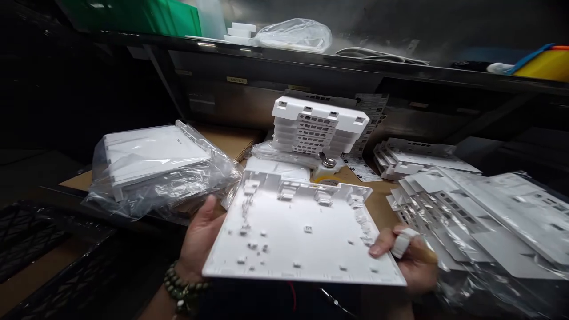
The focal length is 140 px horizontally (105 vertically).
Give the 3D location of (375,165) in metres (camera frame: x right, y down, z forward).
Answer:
(0.378, 0.022, 0.567)

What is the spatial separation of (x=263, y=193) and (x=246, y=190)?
0.029m

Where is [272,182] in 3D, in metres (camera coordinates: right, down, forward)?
(-0.017, 0.046, 0.232)

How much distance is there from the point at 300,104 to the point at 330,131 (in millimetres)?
119

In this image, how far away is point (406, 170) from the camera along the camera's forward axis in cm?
44.5

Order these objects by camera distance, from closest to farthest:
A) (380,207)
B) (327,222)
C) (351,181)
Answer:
1. (327,222)
2. (380,207)
3. (351,181)

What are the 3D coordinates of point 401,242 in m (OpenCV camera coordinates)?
(0.156, 0.141, 0.182)

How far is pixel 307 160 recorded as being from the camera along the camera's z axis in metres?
0.494

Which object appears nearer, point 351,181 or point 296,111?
point 296,111

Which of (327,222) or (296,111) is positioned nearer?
(327,222)

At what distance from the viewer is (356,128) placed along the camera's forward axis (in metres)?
0.336

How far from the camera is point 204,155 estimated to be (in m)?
0.268

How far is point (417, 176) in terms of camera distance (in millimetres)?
340

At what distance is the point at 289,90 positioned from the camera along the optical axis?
1.414 feet

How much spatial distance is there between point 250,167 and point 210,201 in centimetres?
27.1

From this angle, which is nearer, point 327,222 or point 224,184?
point 327,222

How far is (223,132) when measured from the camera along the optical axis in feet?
2.143

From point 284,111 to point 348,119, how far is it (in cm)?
15.5

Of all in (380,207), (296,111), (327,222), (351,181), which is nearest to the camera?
(327,222)

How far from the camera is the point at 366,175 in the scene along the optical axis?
52.3cm

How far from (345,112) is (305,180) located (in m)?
0.267

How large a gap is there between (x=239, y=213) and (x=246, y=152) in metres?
0.366

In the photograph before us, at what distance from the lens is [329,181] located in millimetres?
425
